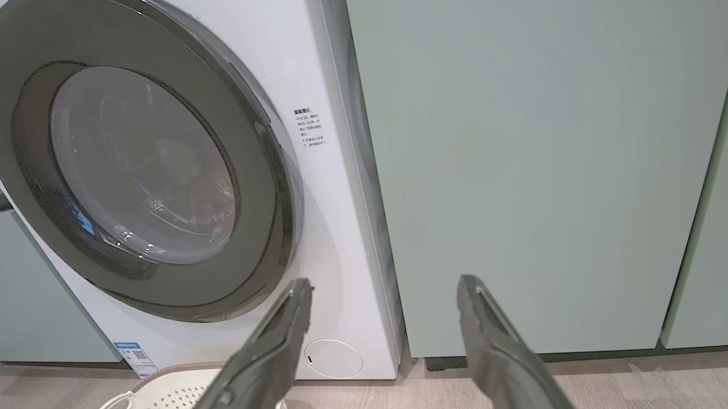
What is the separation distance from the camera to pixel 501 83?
0.42 m

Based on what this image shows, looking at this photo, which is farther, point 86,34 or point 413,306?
point 413,306

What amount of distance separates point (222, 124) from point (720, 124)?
60.9 cm

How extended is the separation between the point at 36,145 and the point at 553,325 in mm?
843

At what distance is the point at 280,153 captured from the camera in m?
0.47

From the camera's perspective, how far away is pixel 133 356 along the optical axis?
2.525 ft

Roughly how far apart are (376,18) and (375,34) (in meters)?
0.02

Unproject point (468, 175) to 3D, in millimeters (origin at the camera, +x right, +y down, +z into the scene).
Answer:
(137, -37, 472)

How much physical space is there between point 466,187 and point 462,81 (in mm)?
135

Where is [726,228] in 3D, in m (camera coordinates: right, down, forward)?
(0.493, 0.031, 0.451)

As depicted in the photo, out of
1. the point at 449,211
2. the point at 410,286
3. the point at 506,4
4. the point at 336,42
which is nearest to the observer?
the point at 506,4

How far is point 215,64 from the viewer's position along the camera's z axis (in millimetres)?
428

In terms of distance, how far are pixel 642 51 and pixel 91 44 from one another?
644 mm

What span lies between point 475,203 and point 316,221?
0.744ft

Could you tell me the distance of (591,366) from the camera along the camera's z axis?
63.6 centimetres

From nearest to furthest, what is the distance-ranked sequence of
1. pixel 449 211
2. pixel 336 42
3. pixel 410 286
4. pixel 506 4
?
pixel 506 4 < pixel 336 42 < pixel 449 211 < pixel 410 286

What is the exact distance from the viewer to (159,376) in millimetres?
641

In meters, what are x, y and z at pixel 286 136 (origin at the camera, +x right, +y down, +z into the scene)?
(-0.101, -0.087, 0.487)

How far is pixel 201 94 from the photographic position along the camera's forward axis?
1.475 feet

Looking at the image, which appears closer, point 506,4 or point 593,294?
point 506,4

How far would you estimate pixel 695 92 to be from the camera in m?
0.39

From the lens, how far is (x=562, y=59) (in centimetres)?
39.8
